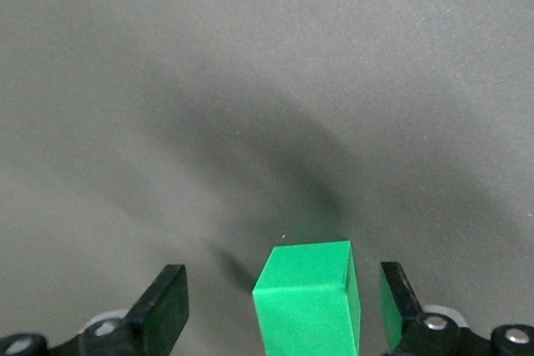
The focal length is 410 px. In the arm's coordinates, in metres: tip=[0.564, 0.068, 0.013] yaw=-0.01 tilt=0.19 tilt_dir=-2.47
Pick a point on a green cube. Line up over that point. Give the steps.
Green cube: at (305, 295)
Where the gripper would land: (284, 297)
Offset right in the image: about 0.012 m
Offset up in the image: about 0.012 m
Image right, in the arm's axes = (cos(yaw), sin(yaw)) = (cos(-0.01), sin(-0.01)) = (1.000, -0.010)
Image up, in the arm's axes = (-sin(yaw), cos(yaw)) = (0.010, 1.000)
Move = offset right * image right + offset up * image up = 0.012 * (1.000, -0.010) + 0.012 * (0.010, 1.000) = (0.012, 0.012) m
Target = tip + move = (0.564, 0.068) + (0.012, 0.012) = (0.576, 0.080) m
Length of the move = sqrt(0.012^2 + 0.012^2) = 0.017 m
Lined up before moving (within 0.02 m)? 0.017 < 0.02, so yes
